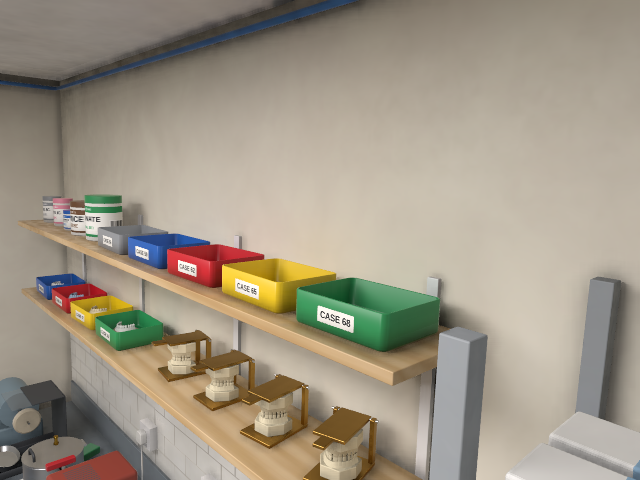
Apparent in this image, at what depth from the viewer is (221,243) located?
139.7cm

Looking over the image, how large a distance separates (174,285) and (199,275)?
0.203ft

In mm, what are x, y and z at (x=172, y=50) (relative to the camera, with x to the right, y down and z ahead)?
(-434, -558, 1463)

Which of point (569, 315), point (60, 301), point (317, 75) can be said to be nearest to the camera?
point (569, 315)

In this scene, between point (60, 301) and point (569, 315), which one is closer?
point (569, 315)

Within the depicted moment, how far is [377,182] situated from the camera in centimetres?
96.5

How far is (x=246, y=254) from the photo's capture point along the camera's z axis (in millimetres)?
1214

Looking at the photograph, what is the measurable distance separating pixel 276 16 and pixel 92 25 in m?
0.586

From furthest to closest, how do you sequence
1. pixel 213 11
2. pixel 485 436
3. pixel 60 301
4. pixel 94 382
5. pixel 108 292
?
pixel 94 382 → pixel 108 292 → pixel 60 301 → pixel 213 11 → pixel 485 436

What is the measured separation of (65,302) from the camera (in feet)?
6.033

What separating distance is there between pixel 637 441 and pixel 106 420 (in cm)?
218.3

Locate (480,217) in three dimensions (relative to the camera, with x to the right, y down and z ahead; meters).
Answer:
(0.262, -0.037, 0.811)

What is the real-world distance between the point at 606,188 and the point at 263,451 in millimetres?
773

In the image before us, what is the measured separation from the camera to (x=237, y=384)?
4.189 feet

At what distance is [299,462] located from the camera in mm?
962

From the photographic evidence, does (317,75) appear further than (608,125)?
Yes

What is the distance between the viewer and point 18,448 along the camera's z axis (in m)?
2.095

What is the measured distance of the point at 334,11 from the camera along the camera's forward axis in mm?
1014

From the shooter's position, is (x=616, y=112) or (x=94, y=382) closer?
(x=616, y=112)

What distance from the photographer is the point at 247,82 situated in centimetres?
125.0

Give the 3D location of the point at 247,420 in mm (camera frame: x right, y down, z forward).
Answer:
(-163, 405, 1114)

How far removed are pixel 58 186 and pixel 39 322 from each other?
66.4cm

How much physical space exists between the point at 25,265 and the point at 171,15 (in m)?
1.634
